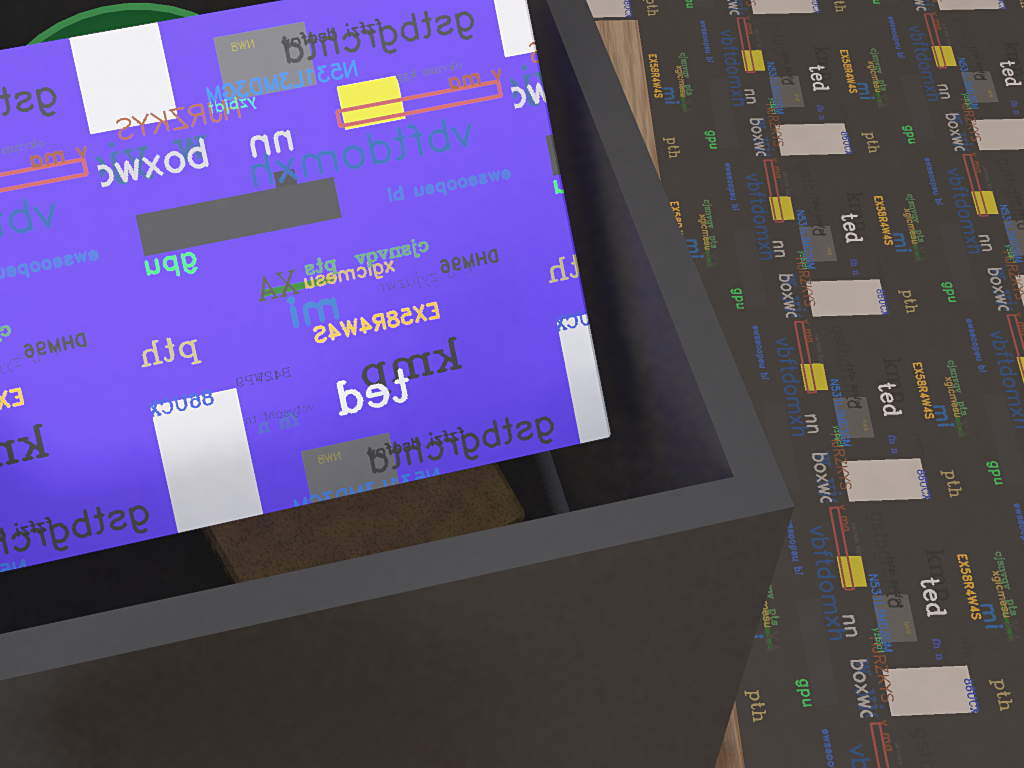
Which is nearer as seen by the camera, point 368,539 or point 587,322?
point 587,322

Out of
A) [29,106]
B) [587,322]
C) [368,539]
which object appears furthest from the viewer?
[368,539]

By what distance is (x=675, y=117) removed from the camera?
2157 millimetres

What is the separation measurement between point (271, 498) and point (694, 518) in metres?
0.138

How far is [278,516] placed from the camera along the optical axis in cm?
67.9

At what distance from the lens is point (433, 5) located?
54.6 cm

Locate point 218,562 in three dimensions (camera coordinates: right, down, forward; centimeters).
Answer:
(-11.5, 7.0, 69.6)

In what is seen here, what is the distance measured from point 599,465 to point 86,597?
214 mm

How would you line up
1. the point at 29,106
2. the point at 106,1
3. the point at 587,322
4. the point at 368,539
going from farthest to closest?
1. the point at 106,1
2. the point at 368,539
3. the point at 587,322
4. the point at 29,106

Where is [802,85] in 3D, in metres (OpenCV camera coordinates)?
(0.357, -0.367, 2.194)

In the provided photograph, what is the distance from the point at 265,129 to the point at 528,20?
8.8 cm

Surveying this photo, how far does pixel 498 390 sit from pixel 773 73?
5.654 ft

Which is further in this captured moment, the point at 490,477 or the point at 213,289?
the point at 490,477

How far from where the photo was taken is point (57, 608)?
70.5 cm

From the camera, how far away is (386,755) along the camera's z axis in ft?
1.811

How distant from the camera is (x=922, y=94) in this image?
7.189 feet

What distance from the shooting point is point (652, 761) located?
61.5 centimetres

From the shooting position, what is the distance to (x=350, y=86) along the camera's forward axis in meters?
0.543

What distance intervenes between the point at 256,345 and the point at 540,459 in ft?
0.758

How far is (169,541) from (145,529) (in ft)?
0.609

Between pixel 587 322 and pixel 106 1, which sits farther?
pixel 106 1

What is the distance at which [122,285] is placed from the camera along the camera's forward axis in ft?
1.757

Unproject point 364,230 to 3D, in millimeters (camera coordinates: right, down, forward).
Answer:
(-45, -47, 547)
